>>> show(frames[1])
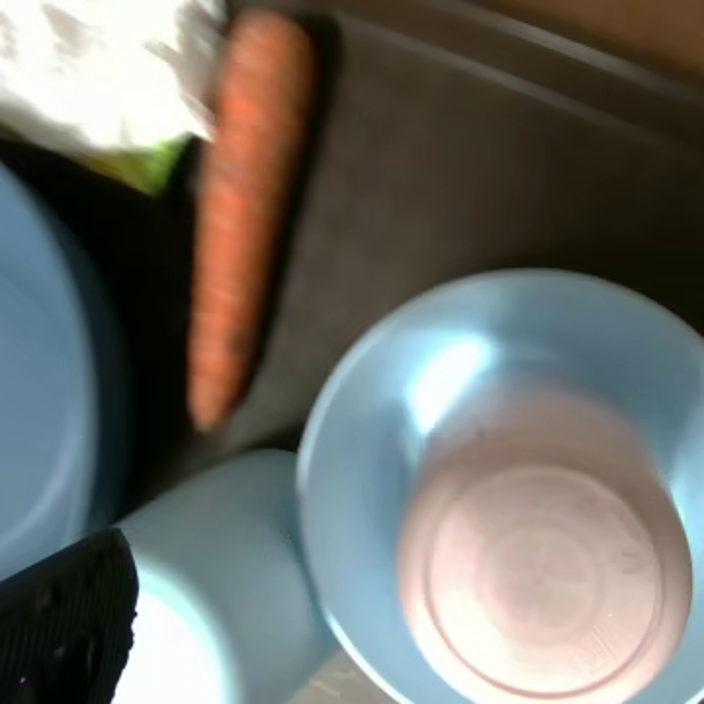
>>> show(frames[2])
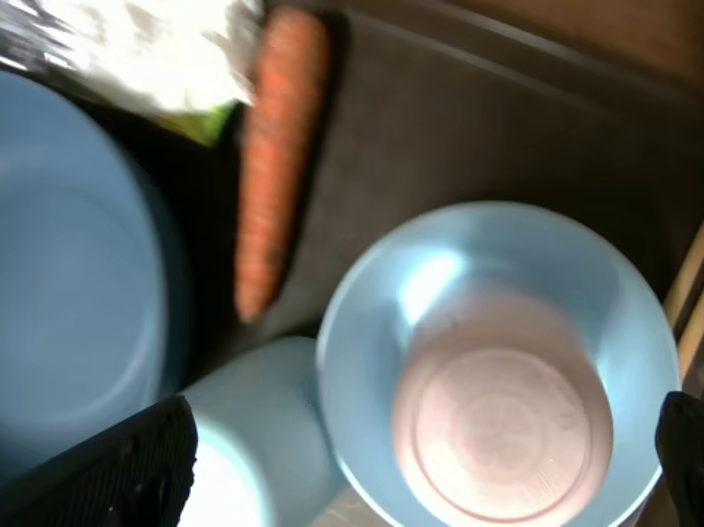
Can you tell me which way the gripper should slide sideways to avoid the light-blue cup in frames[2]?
Left.
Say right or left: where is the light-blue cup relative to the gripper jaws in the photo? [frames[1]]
Right.
